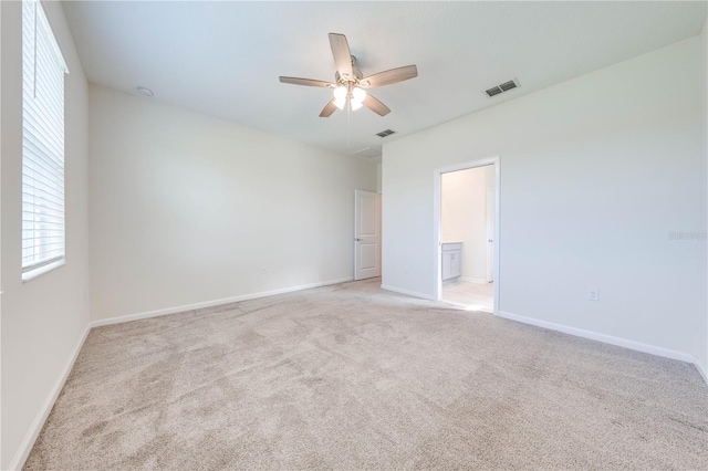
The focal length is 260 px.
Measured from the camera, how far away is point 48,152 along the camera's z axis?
1.76 m

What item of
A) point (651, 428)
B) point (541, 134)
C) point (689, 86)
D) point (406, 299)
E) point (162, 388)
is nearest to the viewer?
point (651, 428)

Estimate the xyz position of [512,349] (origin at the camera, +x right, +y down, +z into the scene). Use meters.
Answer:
(1.48, 1.07, 2.40)

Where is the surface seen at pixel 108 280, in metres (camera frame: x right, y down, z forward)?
(-2.87, 0.53, 3.02)

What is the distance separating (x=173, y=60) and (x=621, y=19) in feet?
12.7

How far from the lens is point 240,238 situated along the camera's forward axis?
4.08 meters

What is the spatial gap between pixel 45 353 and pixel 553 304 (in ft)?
14.3

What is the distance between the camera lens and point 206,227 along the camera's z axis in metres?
3.73

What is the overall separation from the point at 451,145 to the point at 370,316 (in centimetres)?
275

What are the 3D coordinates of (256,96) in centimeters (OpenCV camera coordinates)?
(-120, -171, 317)

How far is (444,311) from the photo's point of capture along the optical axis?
3.58 meters

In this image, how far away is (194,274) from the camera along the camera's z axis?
3.63 m

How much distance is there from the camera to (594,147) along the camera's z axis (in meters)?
2.64

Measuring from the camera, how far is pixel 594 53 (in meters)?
2.37

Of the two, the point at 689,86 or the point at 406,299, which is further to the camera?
the point at 406,299

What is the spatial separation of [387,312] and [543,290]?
186 centimetres

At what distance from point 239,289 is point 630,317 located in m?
4.71

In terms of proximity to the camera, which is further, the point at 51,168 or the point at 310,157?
the point at 310,157

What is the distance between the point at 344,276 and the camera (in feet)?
18.4

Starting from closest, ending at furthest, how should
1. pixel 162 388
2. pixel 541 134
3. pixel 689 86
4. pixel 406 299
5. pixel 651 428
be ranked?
pixel 651 428
pixel 162 388
pixel 689 86
pixel 541 134
pixel 406 299

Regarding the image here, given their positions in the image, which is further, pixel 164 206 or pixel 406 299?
pixel 406 299

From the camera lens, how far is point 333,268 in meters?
5.42

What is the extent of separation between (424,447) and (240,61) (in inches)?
132
